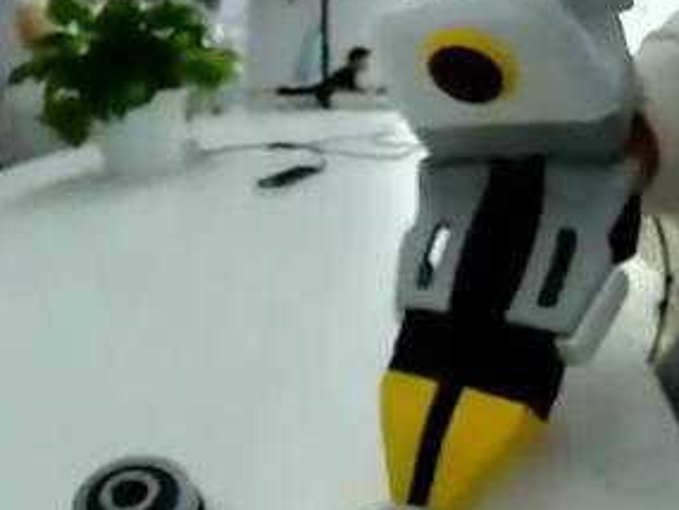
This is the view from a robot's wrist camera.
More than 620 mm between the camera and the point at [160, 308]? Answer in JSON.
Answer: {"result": false}
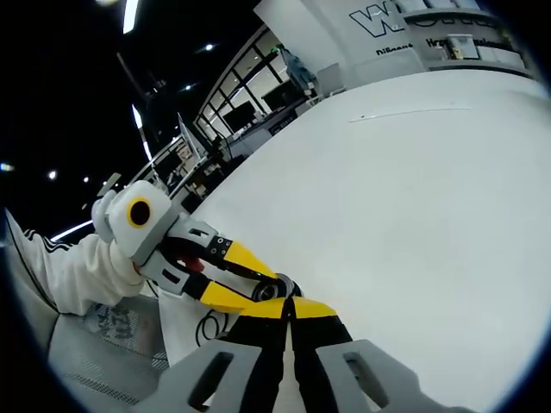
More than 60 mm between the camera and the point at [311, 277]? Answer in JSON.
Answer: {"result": true}
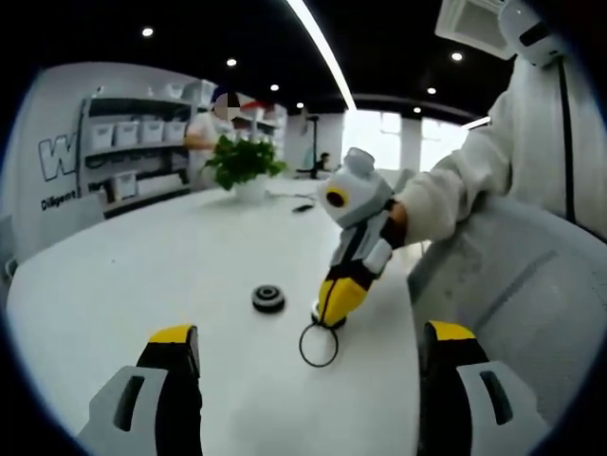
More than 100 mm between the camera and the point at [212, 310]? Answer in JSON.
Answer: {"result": true}
